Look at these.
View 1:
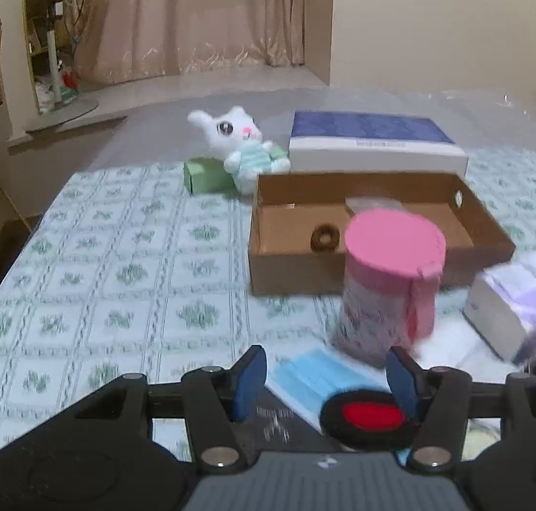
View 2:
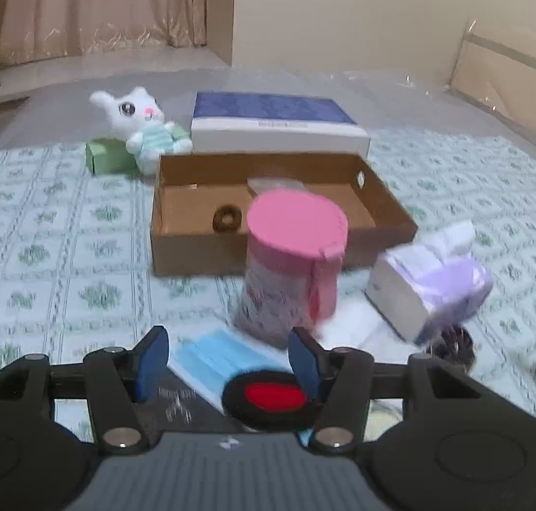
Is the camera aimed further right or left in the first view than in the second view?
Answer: Left
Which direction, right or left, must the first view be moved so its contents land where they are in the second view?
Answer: Left
